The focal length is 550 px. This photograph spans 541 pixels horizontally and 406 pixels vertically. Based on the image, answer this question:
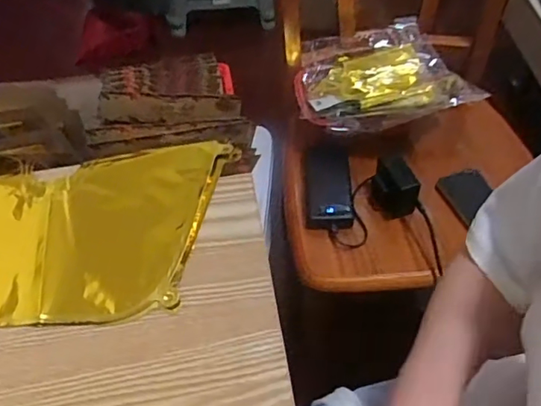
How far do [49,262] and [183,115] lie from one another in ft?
1.310

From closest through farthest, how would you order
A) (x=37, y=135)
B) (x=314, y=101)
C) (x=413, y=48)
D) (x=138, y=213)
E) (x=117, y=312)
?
(x=117, y=312) < (x=138, y=213) < (x=37, y=135) < (x=314, y=101) < (x=413, y=48)

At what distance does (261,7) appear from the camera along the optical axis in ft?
6.740

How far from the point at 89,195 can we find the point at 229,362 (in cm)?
20.3

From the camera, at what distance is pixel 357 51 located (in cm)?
104.0

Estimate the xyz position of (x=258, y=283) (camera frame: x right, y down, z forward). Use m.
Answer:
(-0.010, 0.065, 0.442)

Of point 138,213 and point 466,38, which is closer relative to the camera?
point 138,213

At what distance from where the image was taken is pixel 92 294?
437mm

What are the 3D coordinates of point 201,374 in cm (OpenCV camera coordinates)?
(-5.0, 12.4, 40.1)

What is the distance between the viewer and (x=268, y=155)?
3.173 feet

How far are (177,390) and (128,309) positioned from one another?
7.6cm

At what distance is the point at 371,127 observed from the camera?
92.0 centimetres

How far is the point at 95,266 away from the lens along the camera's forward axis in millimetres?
452

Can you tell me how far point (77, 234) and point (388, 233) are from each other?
54.0 centimetres

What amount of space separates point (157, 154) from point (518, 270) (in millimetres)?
326

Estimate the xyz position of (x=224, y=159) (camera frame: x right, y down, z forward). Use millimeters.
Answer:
(-43, -41, 519)

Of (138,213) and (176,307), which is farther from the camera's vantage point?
(138,213)

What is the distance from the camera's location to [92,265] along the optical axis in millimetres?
452

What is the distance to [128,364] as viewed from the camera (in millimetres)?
407

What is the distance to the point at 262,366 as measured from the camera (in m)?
0.401

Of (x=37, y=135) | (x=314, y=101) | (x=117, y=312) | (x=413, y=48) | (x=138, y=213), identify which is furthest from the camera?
(x=413, y=48)

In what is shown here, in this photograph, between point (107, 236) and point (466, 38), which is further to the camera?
point (466, 38)

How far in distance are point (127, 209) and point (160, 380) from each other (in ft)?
0.515
